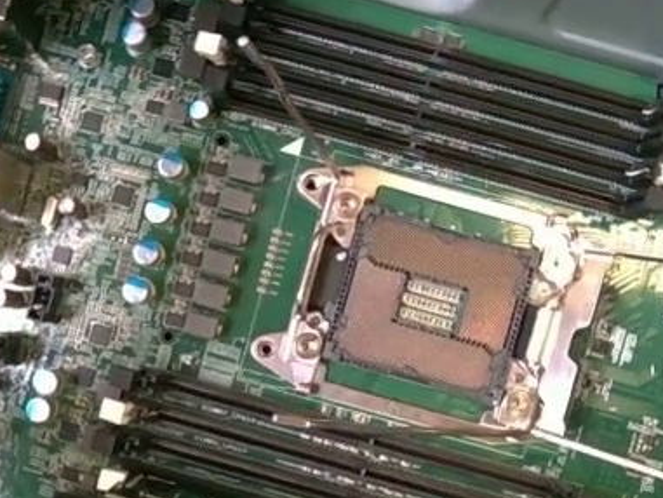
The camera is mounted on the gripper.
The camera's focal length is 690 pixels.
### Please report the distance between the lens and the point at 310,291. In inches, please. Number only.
8.8

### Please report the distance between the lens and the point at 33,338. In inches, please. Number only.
8.6

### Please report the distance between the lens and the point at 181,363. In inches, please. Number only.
8.7

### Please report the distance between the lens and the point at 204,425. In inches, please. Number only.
8.4

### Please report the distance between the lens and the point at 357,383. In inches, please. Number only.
8.7

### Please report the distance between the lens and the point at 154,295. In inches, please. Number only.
8.7

